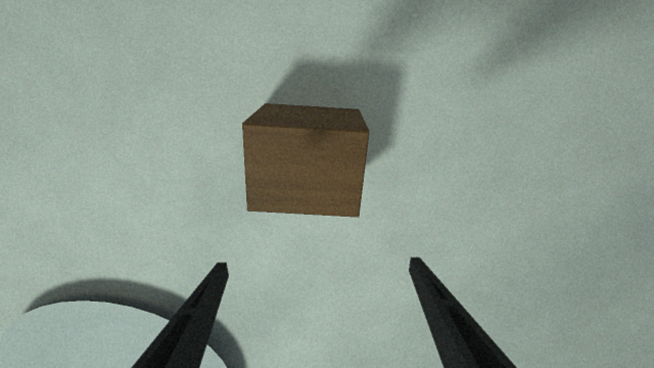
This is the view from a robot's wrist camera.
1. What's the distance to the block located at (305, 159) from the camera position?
approx. 163 millimetres
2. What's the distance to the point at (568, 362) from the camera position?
approx. 324 millimetres
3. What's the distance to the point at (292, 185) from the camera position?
approx. 169 millimetres
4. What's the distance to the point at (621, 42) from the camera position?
approx. 195 millimetres
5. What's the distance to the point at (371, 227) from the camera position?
approx. 254 millimetres
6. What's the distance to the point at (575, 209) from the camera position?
approx. 246 millimetres
